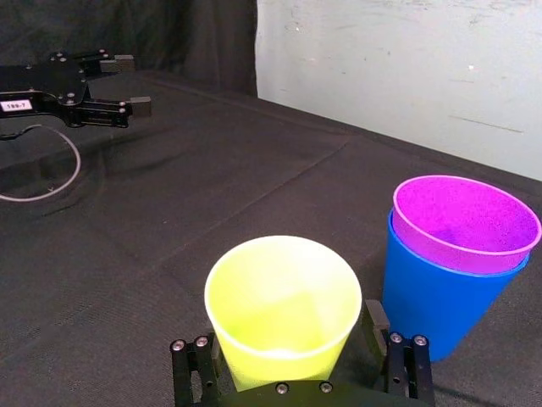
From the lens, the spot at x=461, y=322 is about 16.5 centimetres away.
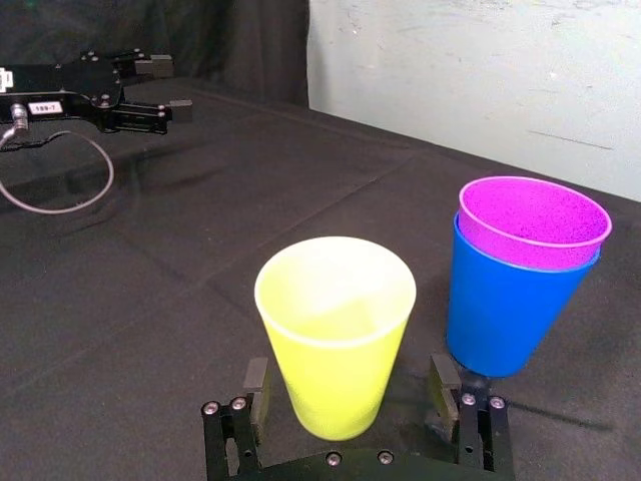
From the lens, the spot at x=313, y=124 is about 55.3 centimetres away.
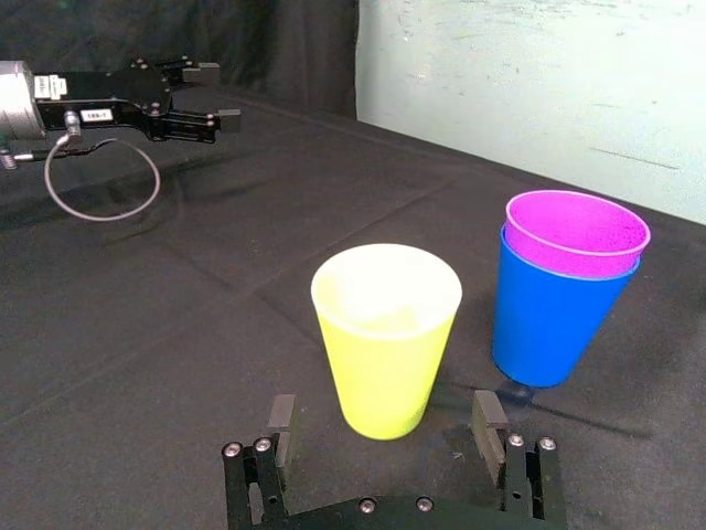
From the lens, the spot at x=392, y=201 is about 42.9 centimetres away.
